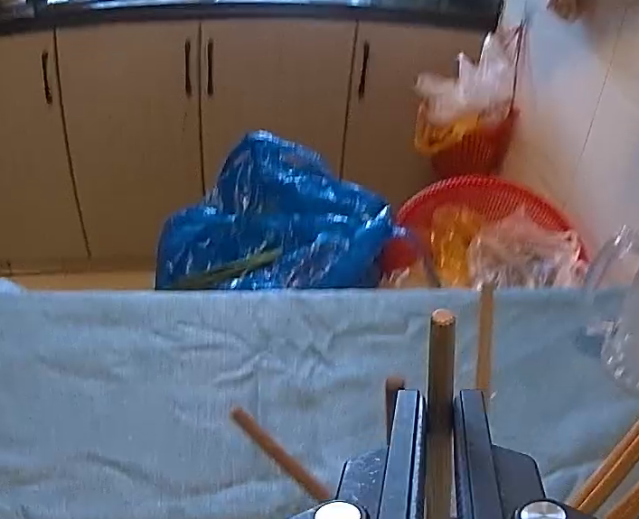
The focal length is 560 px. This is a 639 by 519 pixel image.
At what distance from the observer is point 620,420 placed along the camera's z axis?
402mm

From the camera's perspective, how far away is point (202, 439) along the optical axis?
0.39m

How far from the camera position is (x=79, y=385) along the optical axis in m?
0.41

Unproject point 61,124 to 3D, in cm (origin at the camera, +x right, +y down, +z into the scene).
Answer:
(-67.6, -33.8, 129.4)

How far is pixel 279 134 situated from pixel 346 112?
0.577 ft

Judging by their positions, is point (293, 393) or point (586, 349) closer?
point (293, 393)

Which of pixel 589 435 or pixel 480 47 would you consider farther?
pixel 480 47

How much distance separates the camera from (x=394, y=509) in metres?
0.09

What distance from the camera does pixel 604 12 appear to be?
2.540ft

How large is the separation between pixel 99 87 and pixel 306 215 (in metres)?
0.83

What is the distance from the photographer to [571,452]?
1.243ft

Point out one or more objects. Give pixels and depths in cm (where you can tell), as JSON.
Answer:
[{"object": "blue cloth", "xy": [102, 384], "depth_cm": 41.5}, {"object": "chopstick", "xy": [443, 384]}]

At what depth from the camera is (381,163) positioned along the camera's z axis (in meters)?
1.44

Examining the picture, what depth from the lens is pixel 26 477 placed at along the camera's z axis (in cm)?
34.1

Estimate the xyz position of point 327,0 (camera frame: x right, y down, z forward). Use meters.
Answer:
(-0.003, -0.602, 1.202)

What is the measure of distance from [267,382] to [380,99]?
1.04 m

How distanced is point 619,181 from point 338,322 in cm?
56.4
